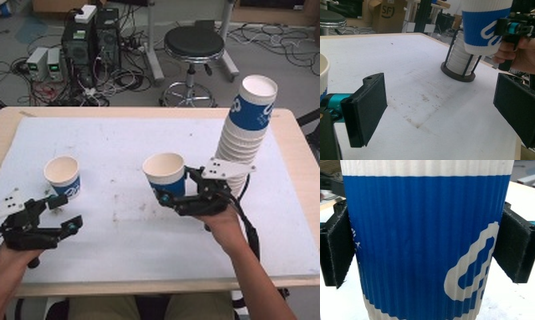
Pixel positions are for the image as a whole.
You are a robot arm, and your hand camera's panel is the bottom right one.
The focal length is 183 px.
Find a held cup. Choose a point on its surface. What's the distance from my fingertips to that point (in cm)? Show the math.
Where the fingertips would meet: pixel (419, 230), depth: about 11.2 cm
Held cup: pixel (424, 223), depth: about 6.1 cm
Forward = object depth - fingertip depth = 6.1 - 11.2 = -5.1 cm
Right of the fingertips: about -0.2 cm
Down from the fingertips: about -0.5 cm
Straight-line distance = sqrt(forward^2 + right^2 + down^2) = sqrt((-5.1)^2 + (-0.2)^2 + (-0.5)^2) = 5.1 cm
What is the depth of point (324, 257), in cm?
7.5
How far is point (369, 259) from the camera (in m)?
0.076
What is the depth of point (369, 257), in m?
0.075
